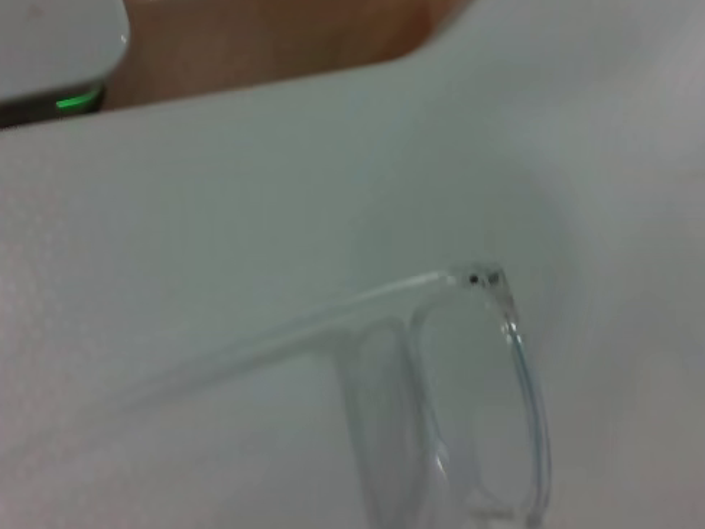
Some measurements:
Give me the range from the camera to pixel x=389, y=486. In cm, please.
23.2

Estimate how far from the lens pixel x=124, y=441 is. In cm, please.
20.3

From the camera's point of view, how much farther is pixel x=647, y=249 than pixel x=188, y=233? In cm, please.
6.0

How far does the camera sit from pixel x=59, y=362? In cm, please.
19.6

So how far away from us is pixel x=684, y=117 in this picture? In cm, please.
27.0

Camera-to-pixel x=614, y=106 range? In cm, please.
25.8

